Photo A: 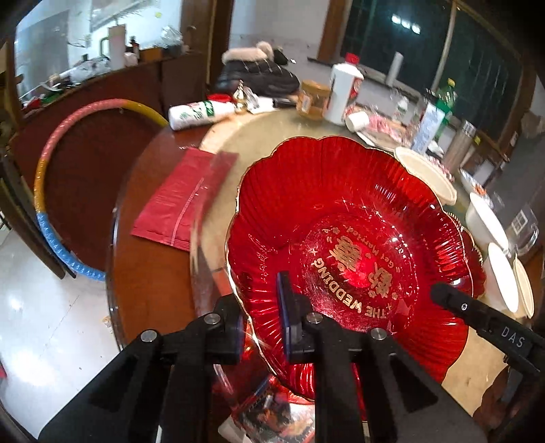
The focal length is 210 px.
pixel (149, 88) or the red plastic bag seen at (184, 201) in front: the red plastic bag seen at (184, 201)
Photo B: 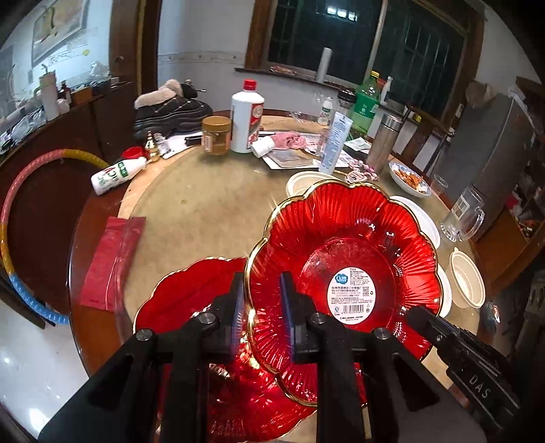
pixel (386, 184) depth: 56.0 centimeters
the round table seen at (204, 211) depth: 39.2 centimeters
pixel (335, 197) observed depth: 16.2 centimeters
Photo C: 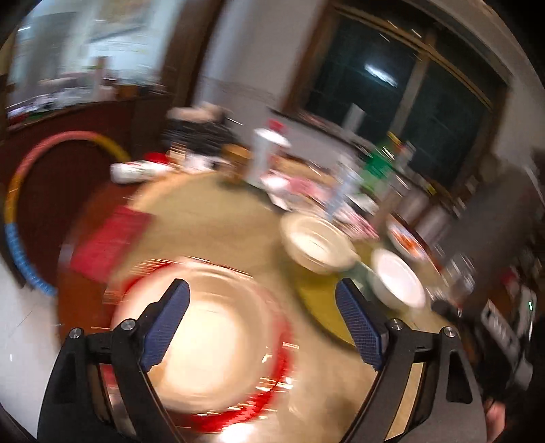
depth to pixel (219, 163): 65.3 centimeters
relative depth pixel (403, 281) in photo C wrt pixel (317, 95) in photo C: -113.4 centimeters
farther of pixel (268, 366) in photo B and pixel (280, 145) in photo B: pixel (280, 145) in photo B
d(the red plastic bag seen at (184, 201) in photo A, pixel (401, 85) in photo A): 183.9 centimeters
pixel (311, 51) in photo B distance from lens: 124.2 centimeters
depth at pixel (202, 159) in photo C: 64.8 centimeters
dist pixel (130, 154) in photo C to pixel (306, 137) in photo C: 135.8 centimeters
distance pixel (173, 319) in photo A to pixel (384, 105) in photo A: 181.7 centimeters
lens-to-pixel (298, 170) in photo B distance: 53.4 centimeters
